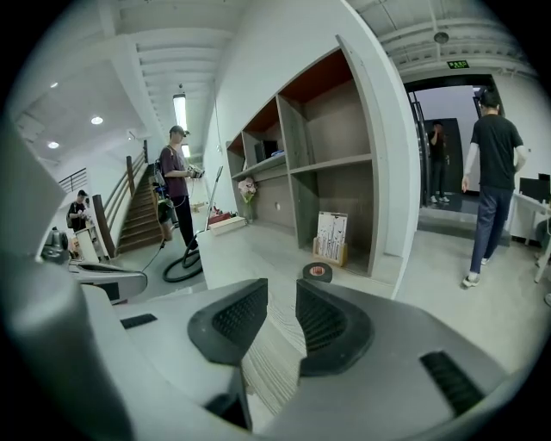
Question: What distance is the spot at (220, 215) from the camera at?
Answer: 147.5 cm

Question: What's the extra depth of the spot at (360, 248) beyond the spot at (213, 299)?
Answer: 32.4 cm

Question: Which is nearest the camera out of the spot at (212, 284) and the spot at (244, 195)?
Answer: the spot at (212, 284)

